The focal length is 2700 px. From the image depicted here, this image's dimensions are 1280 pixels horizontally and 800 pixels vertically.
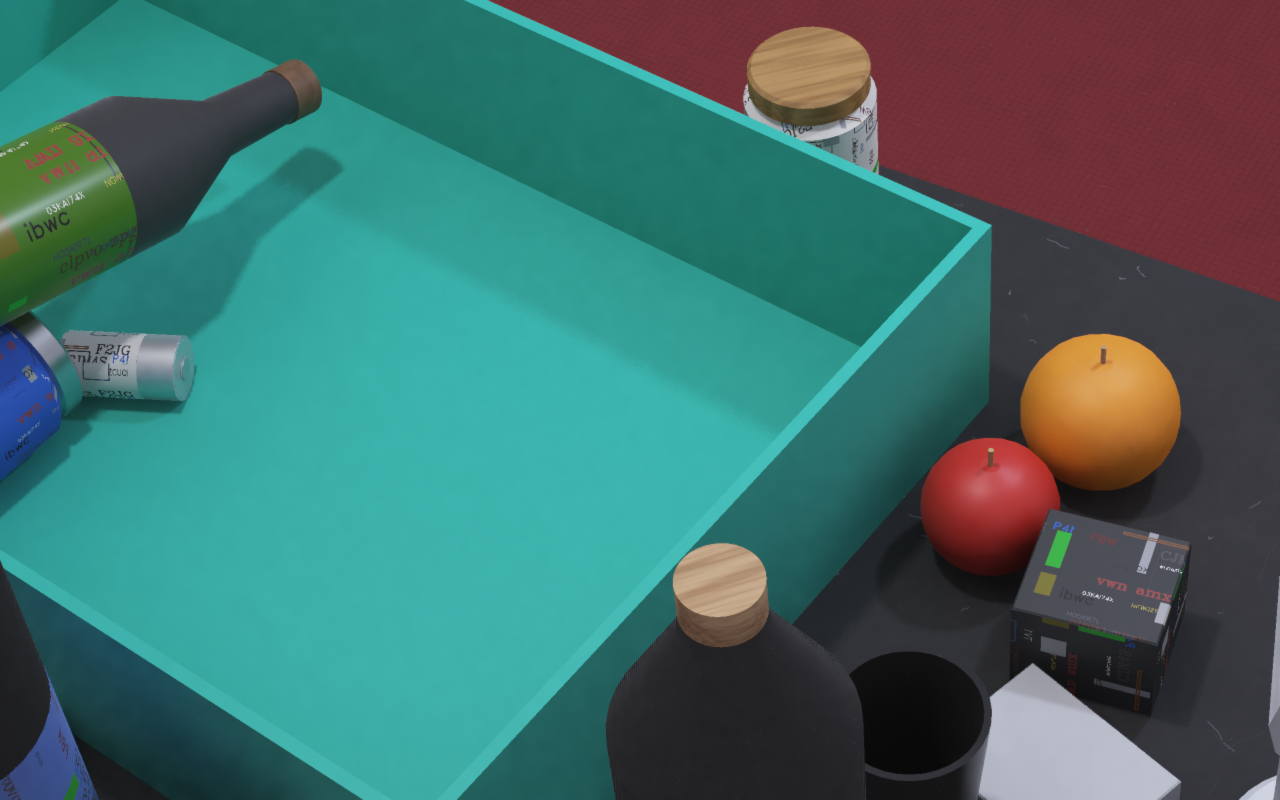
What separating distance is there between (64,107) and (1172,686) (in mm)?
712

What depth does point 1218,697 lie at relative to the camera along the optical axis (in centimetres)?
119.3

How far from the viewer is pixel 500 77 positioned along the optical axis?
1399mm

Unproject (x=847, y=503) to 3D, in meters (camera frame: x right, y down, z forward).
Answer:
(0.095, 0.047, 1.233)

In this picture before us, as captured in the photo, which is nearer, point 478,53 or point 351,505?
point 351,505

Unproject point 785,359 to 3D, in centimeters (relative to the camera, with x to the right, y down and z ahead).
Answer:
(7.3, -2.0, 134.8)

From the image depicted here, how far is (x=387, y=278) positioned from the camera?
141.1cm

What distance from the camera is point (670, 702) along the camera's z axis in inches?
34.88

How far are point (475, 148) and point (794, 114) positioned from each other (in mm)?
236

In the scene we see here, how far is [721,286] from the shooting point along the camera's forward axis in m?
1.39

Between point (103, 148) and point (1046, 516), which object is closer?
point (1046, 516)

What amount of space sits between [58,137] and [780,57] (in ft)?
1.15

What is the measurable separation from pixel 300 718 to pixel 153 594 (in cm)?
10.8

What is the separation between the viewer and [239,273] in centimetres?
142.2

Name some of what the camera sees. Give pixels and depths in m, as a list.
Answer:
- battery (132, 364): 1.343 m

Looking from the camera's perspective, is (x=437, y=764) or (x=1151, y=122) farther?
(x=1151, y=122)

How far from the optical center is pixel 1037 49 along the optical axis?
2.93m

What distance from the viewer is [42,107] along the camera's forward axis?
5.010ft
